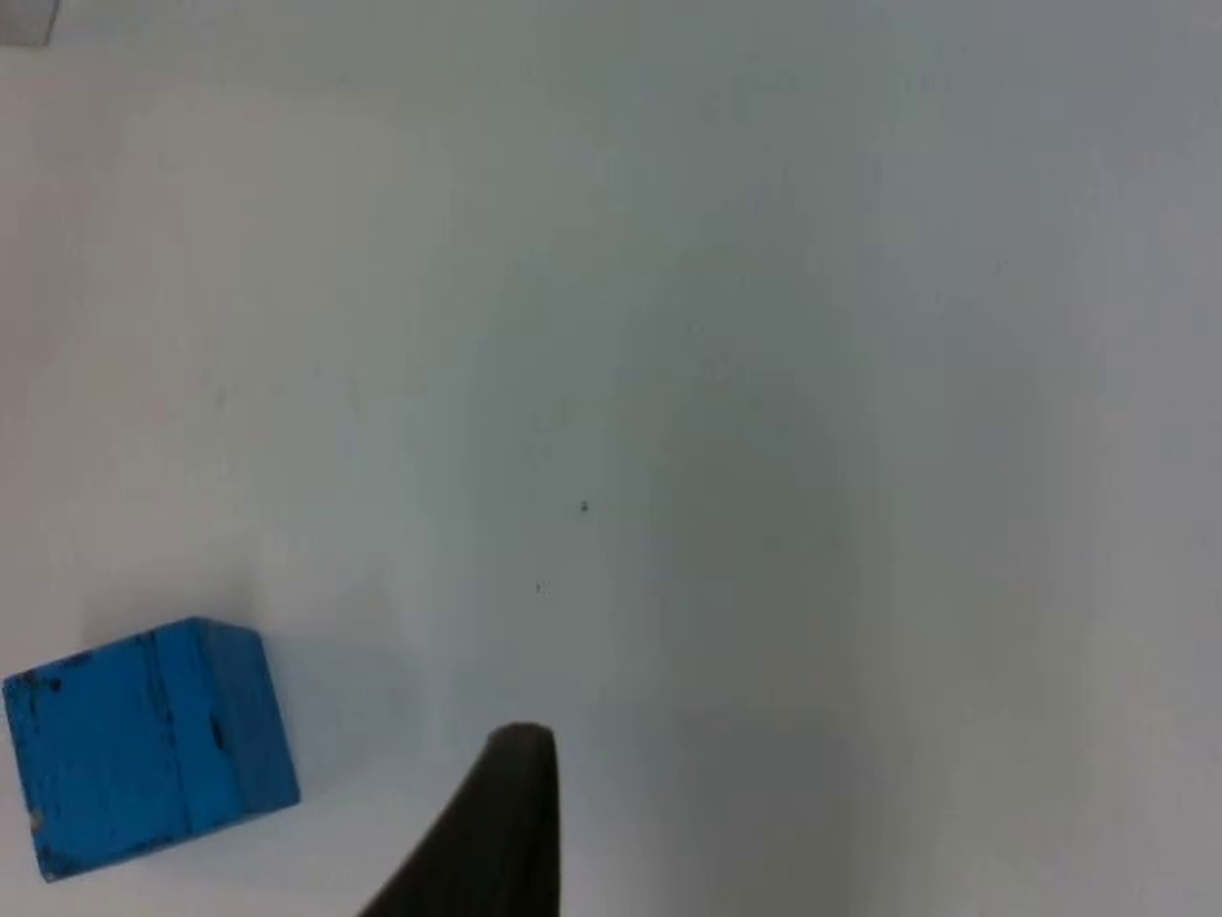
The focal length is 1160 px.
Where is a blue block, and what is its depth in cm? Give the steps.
Location: (149, 746)
Edge pixels: (115, 644), (177, 840)
Size in pixels = sqrt((177 - 115)^2 + (840 - 644)^2) = 206 px
Real size ≈ 4.9 cm
Depth = focal length * real size / size in pixels = 1160 * 4.9 / 206 = 27.6 cm
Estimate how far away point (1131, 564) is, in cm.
33.2
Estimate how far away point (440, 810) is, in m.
0.32
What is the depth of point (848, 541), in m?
0.33
